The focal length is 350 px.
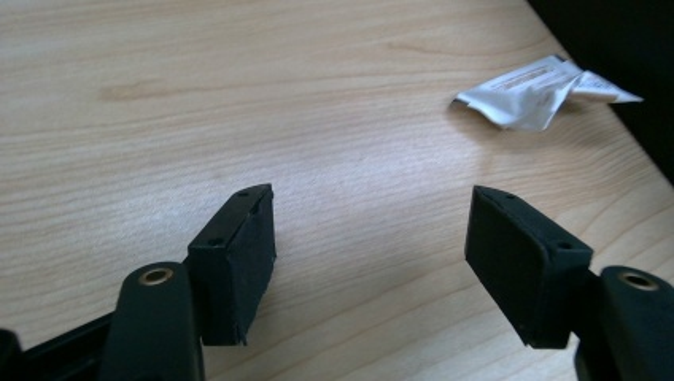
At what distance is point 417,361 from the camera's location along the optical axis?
0.106 meters

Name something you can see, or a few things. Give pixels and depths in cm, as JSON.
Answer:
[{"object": "packet", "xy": [539, 91], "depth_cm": 12.7}]

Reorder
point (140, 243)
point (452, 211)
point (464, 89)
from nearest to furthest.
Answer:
point (140, 243) < point (452, 211) < point (464, 89)

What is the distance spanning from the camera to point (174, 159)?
0.390 ft

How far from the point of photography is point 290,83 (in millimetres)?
138

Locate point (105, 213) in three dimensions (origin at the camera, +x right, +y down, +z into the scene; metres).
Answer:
(-0.074, 0.007, 0.109)

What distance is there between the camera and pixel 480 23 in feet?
0.556

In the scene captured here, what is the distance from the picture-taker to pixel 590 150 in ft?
0.489

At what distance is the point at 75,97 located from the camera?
12.2cm

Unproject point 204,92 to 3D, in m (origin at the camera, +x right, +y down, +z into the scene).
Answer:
(-0.050, -0.037, 0.131)

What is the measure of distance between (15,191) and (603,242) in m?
0.206

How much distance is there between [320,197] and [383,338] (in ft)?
0.165

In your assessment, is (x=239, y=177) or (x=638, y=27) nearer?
(x=239, y=177)

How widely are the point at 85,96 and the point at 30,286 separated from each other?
67 mm

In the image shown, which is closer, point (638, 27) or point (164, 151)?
point (164, 151)

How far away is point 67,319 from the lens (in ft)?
0.316

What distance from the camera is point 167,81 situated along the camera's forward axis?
5.12 inches

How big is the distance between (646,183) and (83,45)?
236mm
